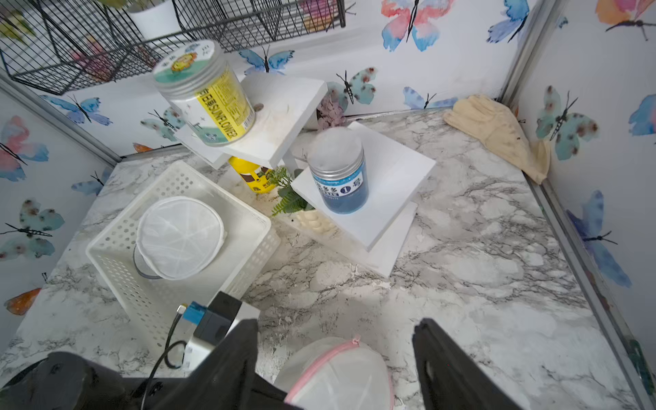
Operator: If a second camera were placed far out along the first camera's view direction, facing back at it, which object would it see as more distant, the blue jar @ (336, 158) or the yellow jar @ (254, 174)?
Robot: The blue jar
Operator: If a function returns true when its first argument is farther from the camera, does `check(the blue jar @ (336, 158), the yellow jar @ (254, 174))` return true?
Robot: No
